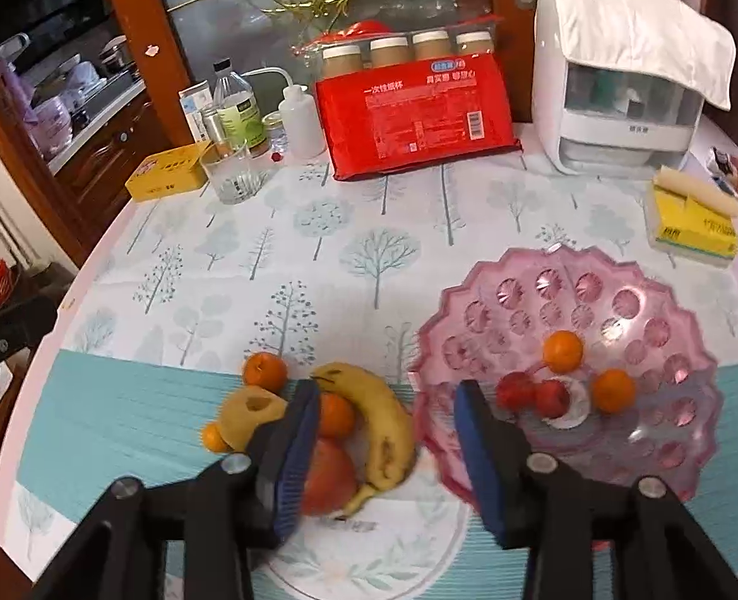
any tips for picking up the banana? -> Grip it gently around the middle with low force so it doesn't bruise.
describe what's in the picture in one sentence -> Two black gripper fingers reach over a table with a tree-print cloth, with loose fruit on the left, a bowl holding some fruit on the right, and packages and bottles at the back.
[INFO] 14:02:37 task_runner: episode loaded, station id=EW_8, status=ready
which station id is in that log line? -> Station id EW_8
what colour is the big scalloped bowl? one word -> Pink
What distance separates the white cloth near [640, 35] from the camera in centimetres? -> approximately 29.7cm
Compute the depth of pixel [689, 425] in camera coordinates. Use centimetres. -> approximately 22.8cm
